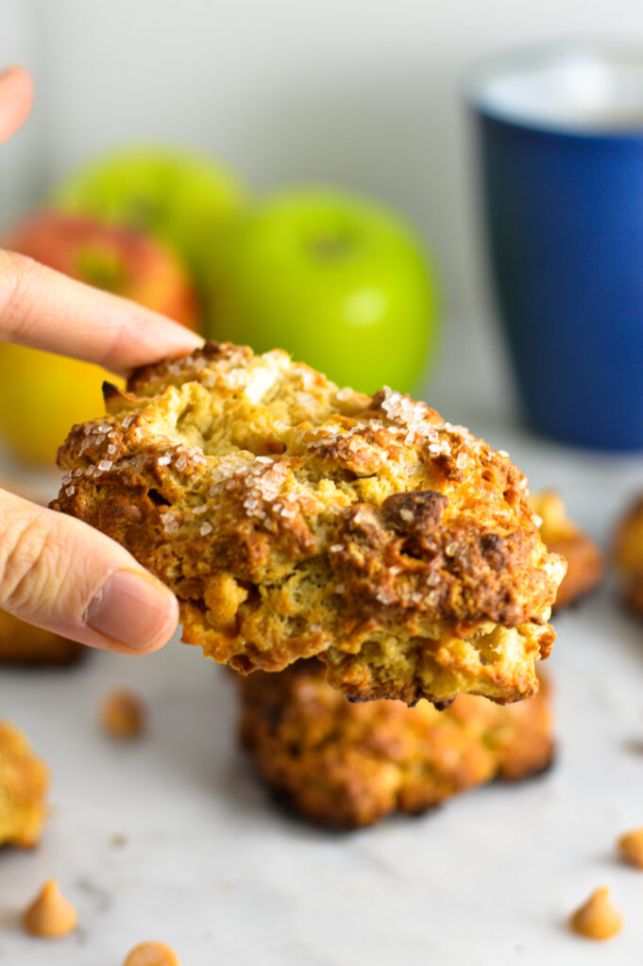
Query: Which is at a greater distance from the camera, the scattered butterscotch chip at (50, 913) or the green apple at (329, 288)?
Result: green apple
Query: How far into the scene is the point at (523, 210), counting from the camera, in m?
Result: 0.508
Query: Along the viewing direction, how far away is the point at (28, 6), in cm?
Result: 59.7
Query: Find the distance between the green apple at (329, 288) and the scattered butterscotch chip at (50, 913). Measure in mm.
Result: 220
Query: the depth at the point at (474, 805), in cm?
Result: 39.7
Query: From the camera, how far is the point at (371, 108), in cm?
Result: 59.1
